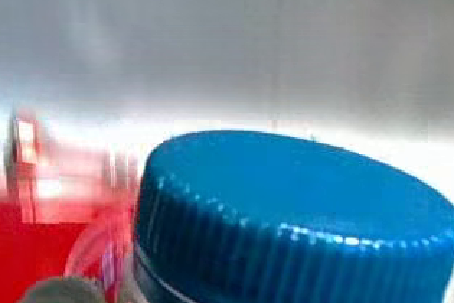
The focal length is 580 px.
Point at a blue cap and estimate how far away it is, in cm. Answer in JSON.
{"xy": [300, 256], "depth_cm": 5.3}
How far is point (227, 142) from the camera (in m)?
0.071
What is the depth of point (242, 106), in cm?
55.9
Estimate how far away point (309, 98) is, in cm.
59.1
